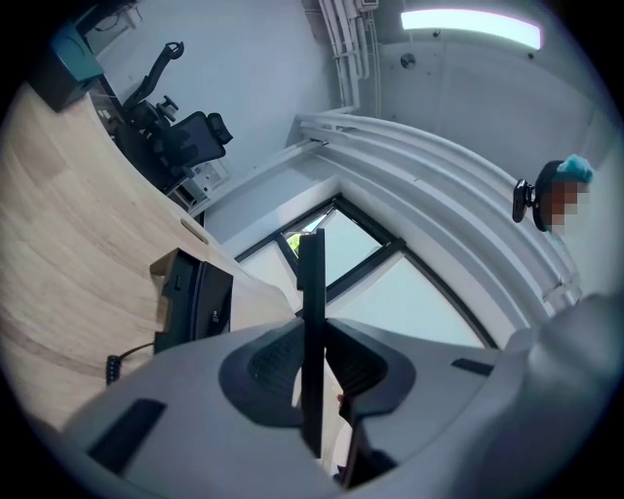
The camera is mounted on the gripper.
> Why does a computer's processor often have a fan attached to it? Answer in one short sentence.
The fan carries heat away so the processor doesn't overheat.
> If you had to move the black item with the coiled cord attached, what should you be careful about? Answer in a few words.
Avoid pulling or snagging its cord.
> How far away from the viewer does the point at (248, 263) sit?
1.51m
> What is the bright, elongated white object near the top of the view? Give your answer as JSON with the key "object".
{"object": "ceiling light"}
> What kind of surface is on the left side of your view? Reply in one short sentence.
It is a light surface with a wood-grain look.
